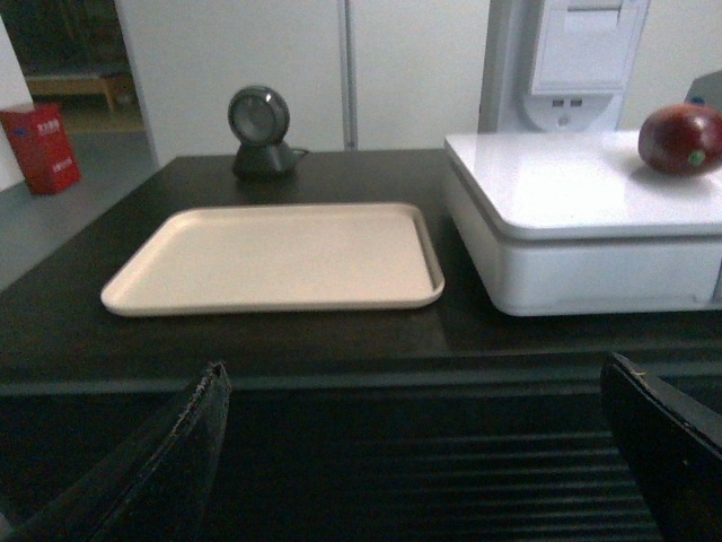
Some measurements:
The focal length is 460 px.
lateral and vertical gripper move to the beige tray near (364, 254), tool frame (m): left 0.014 / down 0.148
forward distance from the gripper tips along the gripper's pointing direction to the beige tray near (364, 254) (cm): 34.7
